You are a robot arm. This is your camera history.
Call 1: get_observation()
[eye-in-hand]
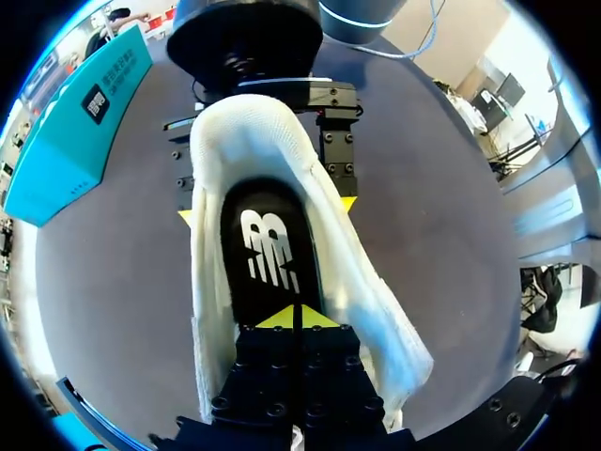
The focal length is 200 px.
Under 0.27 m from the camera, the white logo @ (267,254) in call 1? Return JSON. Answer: {"result": true}
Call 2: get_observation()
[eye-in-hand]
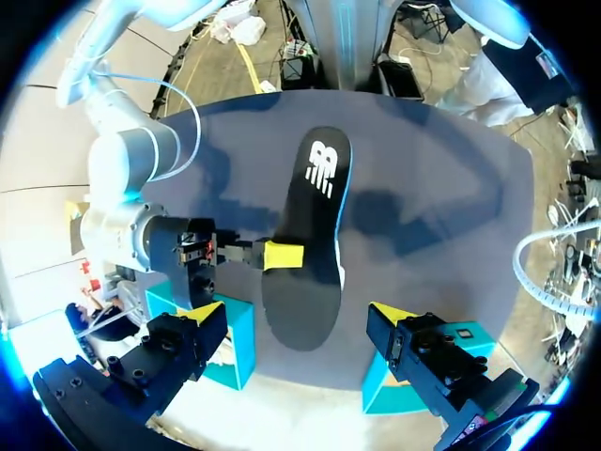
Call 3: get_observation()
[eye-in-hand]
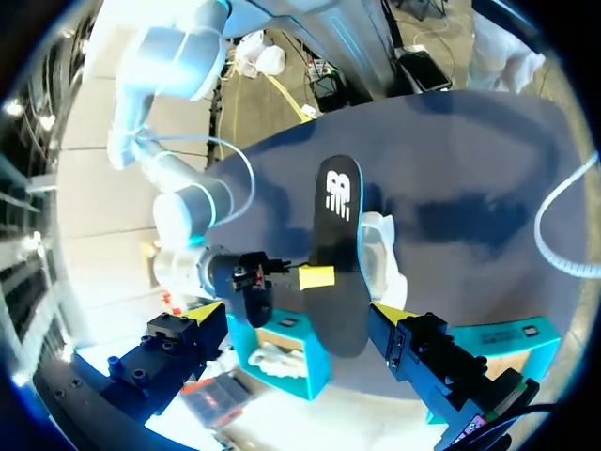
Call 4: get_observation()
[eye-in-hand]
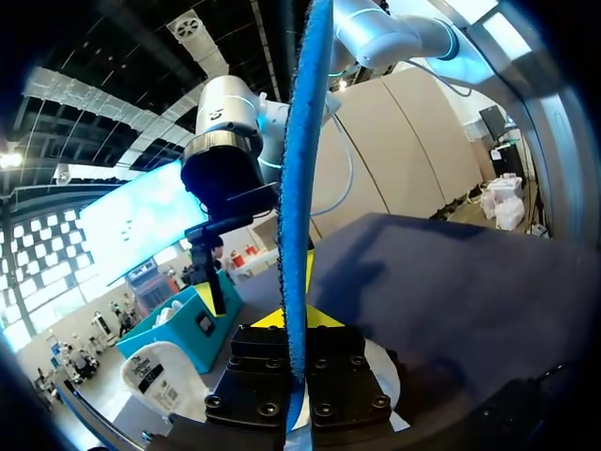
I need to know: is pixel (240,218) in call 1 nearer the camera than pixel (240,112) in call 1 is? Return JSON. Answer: {"result": false}
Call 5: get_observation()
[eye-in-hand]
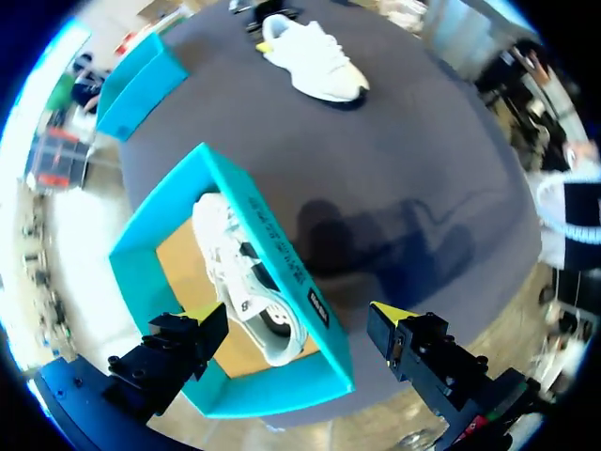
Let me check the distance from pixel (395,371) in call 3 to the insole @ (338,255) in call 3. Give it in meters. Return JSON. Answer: {"result_m": 0.158}
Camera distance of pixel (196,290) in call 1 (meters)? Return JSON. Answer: {"result_m": 0.074}
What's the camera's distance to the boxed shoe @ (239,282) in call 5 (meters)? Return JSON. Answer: {"result_m": 0.240}
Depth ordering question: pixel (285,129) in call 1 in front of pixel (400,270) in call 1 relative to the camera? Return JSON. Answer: {"result": true}
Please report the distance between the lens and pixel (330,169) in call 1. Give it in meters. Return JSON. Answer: {"result_m": 0.120}
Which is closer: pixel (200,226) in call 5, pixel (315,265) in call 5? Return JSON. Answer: {"result": "pixel (200,226) in call 5"}
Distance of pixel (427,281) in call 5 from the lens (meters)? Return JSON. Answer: {"result_m": 0.303}
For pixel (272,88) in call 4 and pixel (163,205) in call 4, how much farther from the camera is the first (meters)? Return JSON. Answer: {"result_m": 4.235}
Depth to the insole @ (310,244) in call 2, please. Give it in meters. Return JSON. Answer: {"result_m": 0.199}
